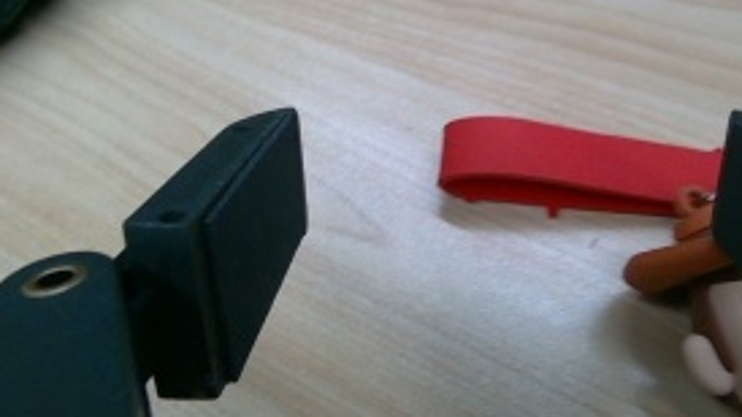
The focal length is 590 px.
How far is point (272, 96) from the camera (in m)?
0.17
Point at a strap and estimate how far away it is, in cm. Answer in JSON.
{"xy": [580, 166], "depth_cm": 13.9}
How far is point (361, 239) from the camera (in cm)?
14.0
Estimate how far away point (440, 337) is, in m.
0.13
